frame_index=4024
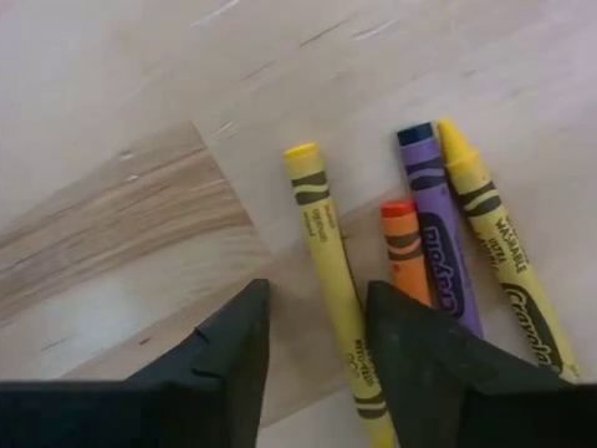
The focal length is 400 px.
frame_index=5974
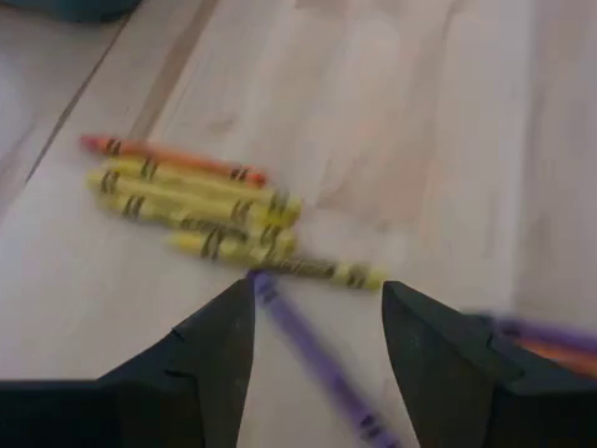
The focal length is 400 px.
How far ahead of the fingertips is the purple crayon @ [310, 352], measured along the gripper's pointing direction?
Something like 3.4 cm.
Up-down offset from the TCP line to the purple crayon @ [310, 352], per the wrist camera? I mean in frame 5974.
Shift 4.4 cm down to line up.
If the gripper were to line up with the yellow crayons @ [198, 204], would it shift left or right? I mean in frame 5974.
Left, as far as I can tell.
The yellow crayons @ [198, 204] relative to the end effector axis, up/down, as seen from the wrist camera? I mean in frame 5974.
It's 0.5 cm up.
